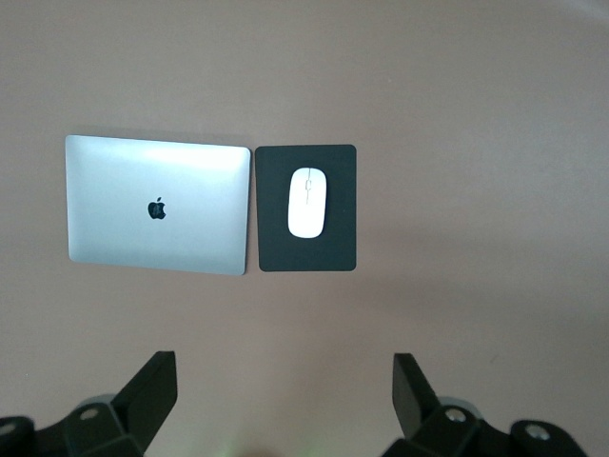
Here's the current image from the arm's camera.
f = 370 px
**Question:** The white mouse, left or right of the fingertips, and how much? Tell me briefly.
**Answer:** 10 millimetres right, roughly.

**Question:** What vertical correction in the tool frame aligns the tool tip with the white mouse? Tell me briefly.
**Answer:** Approximately 99 millimetres up.

